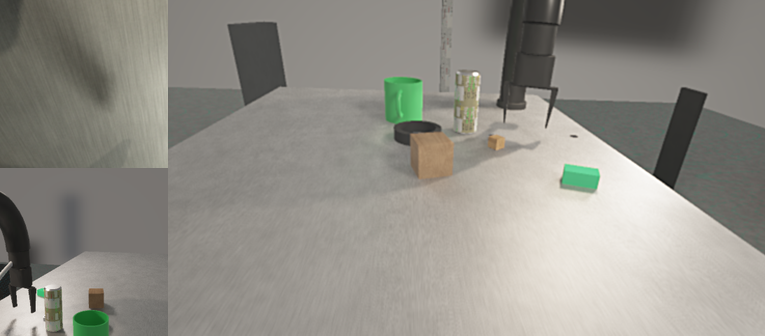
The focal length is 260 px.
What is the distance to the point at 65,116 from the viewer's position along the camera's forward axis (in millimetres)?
132

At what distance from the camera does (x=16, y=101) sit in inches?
4.94

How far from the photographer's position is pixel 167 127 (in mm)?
140

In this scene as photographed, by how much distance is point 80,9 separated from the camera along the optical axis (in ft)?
0.337
